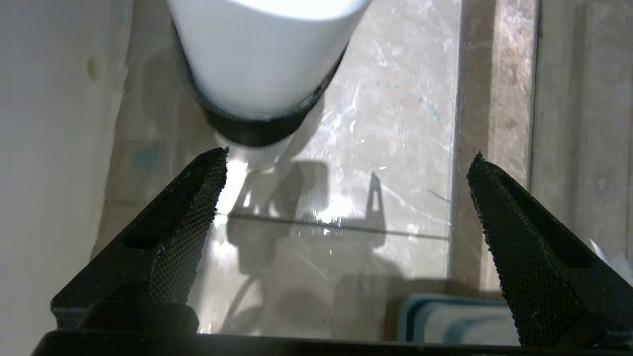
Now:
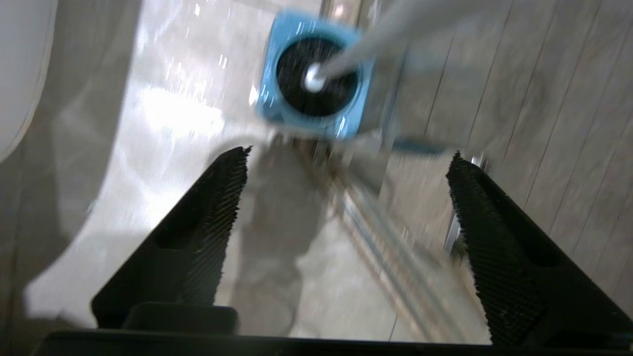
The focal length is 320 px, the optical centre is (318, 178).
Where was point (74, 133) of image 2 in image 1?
out of view
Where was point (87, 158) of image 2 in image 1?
out of view
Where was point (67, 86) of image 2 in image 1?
out of view
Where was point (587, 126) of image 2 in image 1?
out of view
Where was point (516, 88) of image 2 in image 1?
out of view
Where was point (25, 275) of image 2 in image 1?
out of view
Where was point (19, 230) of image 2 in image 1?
out of view
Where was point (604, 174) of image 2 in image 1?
out of view
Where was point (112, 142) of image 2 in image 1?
out of view
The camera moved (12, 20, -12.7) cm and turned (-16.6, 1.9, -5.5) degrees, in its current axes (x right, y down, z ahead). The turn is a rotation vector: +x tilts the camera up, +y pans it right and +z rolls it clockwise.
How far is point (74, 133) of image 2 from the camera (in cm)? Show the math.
Same point in image 1: out of view, so can't triangulate
Depth by eye: about 39.8 cm
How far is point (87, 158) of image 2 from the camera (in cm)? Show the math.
Same point in image 1: out of view, so can't triangulate
Depth by eye: about 40.5 cm
